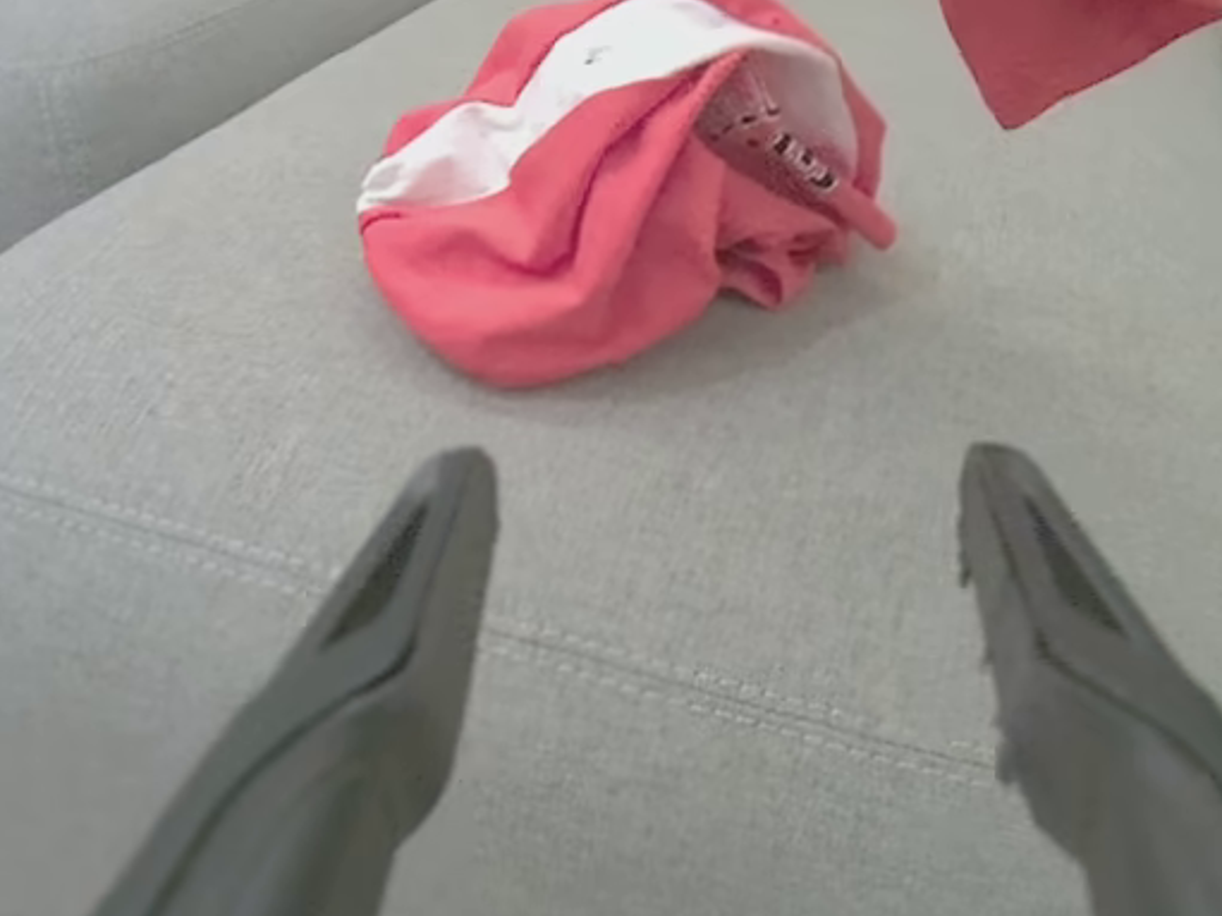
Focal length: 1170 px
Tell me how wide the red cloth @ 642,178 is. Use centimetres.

12.0 cm

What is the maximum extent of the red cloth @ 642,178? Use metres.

0.175 m

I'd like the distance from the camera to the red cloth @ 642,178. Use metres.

0.357 m

